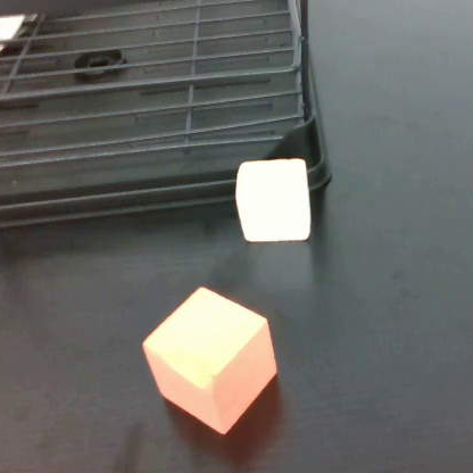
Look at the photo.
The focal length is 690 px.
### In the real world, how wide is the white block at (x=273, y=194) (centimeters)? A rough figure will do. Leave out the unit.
4

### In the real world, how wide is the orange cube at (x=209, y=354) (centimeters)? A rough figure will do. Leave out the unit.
5

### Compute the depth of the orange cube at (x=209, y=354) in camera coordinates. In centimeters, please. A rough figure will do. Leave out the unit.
27

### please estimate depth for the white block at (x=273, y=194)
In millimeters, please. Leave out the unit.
353

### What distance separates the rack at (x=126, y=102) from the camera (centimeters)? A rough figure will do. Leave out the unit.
46

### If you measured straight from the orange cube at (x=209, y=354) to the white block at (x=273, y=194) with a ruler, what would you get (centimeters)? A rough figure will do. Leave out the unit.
11

